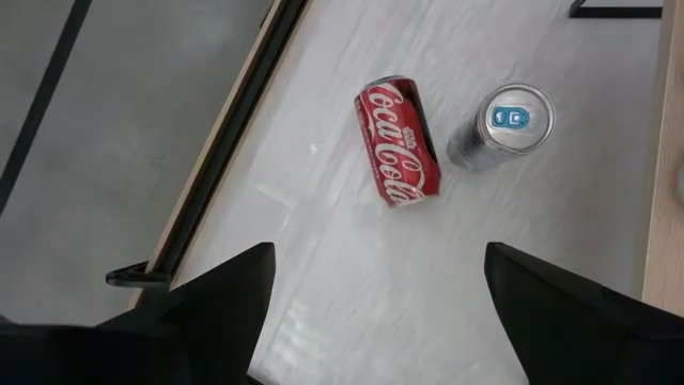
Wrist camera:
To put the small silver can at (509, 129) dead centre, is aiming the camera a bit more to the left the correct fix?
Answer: No.
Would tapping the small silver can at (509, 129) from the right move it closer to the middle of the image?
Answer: Yes.
